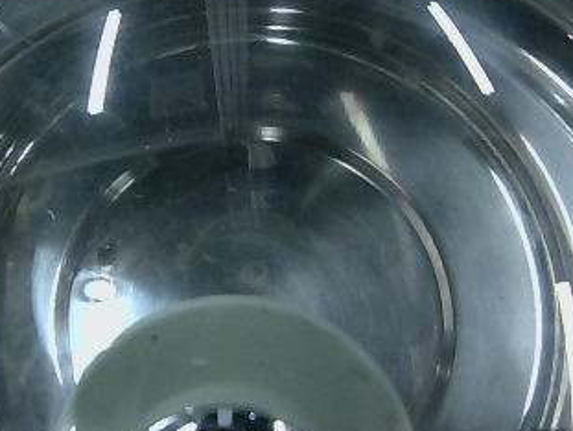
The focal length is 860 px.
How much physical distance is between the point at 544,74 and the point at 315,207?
0.097m

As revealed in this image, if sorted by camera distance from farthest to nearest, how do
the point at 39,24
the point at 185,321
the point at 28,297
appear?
1. the point at 28,297
2. the point at 39,24
3. the point at 185,321

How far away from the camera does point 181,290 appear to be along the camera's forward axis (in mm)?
287

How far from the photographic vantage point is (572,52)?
196mm

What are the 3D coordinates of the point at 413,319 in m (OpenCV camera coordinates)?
(0.041, 0.033, 0.286)

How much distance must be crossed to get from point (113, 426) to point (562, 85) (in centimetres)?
12.8

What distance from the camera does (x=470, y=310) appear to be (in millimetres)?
276

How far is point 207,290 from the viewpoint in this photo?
0.287 meters

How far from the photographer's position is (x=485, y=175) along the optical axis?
0.250 metres

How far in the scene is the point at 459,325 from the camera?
28.0 cm

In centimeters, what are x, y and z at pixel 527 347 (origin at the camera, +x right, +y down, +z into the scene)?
(7.1, 3.9, 26.5)

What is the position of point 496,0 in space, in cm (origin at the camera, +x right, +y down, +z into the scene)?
(4.8, -4.9, 19.6)

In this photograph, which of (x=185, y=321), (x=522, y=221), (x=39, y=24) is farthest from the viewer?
(x=522, y=221)

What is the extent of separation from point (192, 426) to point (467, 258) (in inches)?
5.87

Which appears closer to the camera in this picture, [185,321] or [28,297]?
[185,321]

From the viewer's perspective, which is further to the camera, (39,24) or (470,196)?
(470,196)

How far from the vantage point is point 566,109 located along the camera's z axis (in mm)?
209

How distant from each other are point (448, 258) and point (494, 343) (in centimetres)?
2.9

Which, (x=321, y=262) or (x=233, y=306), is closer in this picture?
(x=233, y=306)

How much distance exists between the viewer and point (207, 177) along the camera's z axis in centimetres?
27.7

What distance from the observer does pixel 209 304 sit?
6.47 inches

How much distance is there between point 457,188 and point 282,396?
13.0 centimetres
